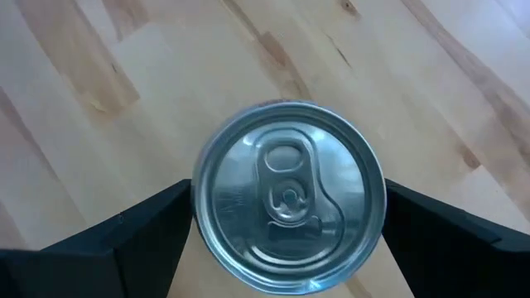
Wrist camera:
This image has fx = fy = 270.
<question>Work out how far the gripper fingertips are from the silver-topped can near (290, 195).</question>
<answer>The gap is 18 millimetres.</answer>
